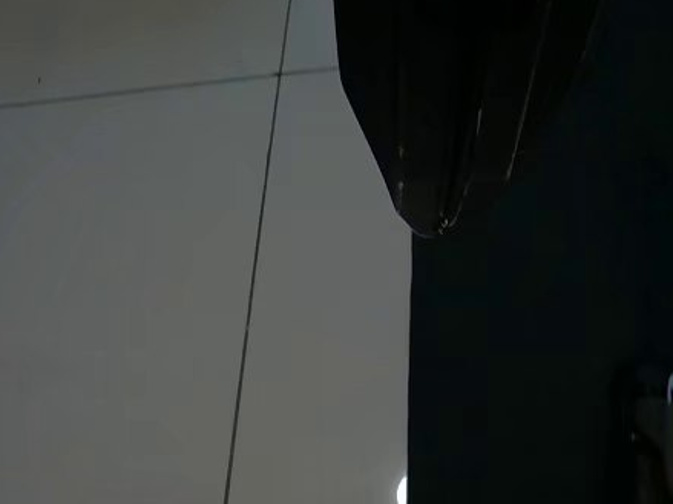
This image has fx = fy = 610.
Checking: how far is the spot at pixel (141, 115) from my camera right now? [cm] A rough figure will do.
88 centimetres
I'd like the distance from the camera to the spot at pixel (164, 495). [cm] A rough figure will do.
62 centimetres
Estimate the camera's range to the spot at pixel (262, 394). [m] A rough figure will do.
0.65 metres
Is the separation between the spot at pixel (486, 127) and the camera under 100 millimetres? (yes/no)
Yes
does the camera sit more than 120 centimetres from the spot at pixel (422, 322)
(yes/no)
No
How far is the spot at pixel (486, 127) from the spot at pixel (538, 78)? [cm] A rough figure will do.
1 centimetre
